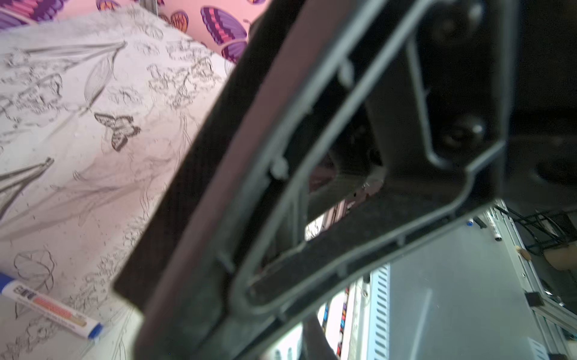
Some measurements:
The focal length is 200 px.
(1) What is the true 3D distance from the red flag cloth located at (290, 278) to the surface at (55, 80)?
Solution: No red flag cloth visible.
